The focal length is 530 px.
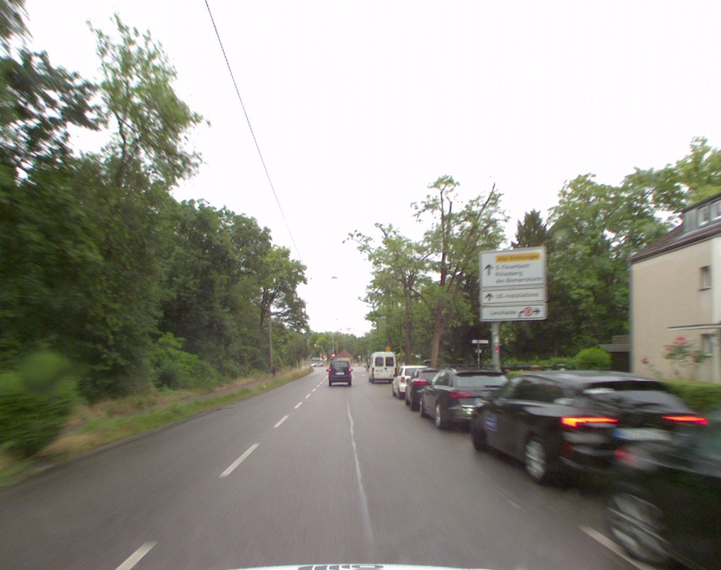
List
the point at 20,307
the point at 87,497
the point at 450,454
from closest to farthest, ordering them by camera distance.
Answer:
the point at 87,497
the point at 450,454
the point at 20,307

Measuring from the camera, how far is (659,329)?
25.0 metres

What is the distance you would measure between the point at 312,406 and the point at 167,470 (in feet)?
38.8

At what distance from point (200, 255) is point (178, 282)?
2.74 metres

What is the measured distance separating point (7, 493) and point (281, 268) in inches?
2741

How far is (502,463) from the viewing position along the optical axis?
7973 mm

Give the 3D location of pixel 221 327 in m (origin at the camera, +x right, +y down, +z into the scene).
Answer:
(-12.06, 3.63, 45.09)

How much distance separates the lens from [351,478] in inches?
268

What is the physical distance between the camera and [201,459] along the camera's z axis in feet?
27.7

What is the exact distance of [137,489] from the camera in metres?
6.31

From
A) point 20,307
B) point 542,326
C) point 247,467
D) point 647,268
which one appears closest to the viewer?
point 247,467

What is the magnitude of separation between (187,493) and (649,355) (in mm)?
25063

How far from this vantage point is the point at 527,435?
276 inches

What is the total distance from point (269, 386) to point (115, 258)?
1743 centimetres

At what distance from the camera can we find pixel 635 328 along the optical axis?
2708 centimetres

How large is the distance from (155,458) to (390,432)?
507 centimetres

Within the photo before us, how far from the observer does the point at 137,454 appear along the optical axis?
925cm

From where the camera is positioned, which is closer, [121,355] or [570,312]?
[121,355]

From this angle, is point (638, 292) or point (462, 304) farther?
point (462, 304)

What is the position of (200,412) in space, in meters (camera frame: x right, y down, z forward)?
(-5.69, 4.43, 18.10)

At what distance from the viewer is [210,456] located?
877cm

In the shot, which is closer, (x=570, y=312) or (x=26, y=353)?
(x=26, y=353)

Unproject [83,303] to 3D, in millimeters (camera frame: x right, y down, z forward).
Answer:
(-11833, 776, 22123)
